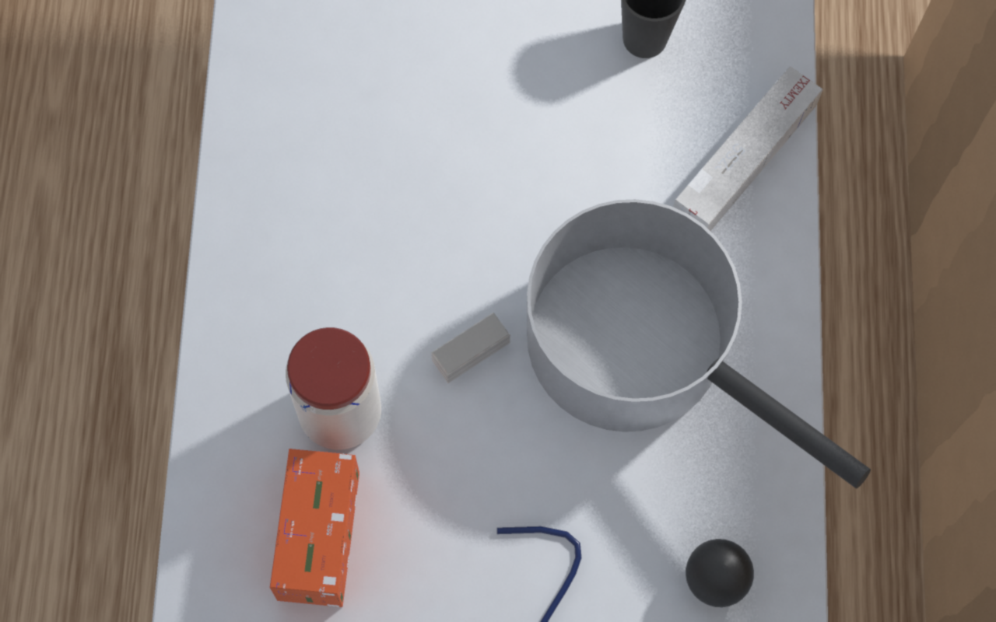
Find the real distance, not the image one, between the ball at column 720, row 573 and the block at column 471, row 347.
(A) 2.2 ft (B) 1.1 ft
(B)
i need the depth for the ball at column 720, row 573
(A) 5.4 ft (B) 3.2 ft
(A)
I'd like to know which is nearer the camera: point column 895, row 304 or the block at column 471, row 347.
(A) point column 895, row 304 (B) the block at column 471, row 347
(B)
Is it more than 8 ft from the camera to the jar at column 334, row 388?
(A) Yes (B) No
(B)
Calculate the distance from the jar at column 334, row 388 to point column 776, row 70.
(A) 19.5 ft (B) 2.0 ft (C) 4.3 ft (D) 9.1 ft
(B)
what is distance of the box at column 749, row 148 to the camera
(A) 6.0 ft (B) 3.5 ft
(A)
